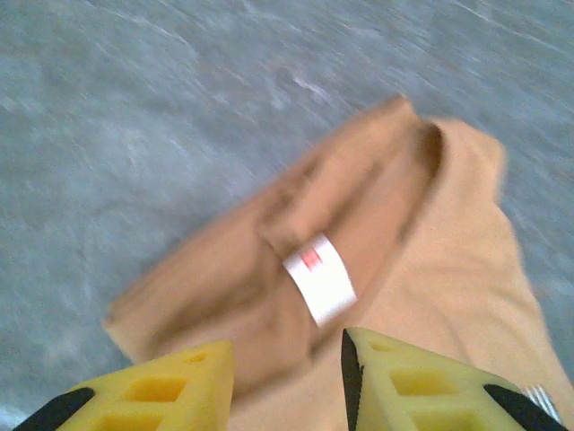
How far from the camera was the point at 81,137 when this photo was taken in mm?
176

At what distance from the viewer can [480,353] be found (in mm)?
236

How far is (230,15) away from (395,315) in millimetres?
202

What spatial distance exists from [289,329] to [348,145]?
113 millimetres

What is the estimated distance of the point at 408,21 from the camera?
22.2 cm

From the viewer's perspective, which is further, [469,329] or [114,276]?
[469,329]

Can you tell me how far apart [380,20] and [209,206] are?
0.156 m

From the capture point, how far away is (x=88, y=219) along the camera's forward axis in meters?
0.177

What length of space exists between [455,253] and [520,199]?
65 mm

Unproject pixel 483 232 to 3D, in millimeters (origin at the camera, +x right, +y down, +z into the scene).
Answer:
(136, 11, 237)

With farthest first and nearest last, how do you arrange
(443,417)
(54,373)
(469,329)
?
(469,329)
(54,373)
(443,417)

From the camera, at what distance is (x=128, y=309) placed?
0.596ft

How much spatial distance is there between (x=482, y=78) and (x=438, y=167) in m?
0.071

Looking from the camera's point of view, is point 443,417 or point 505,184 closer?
point 443,417

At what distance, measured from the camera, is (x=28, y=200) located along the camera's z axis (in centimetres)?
17.0

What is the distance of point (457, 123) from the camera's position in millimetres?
231

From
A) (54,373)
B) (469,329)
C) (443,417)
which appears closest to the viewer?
(443,417)

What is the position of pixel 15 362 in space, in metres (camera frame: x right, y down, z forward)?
(-0.129, 0.071, 0.169)

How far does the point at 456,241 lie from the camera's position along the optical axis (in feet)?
0.758

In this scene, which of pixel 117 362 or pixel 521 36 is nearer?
pixel 117 362

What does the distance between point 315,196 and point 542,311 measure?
189 mm

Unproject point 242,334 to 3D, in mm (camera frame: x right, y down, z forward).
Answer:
(-22, 66, 196)

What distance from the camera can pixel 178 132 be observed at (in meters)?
0.188
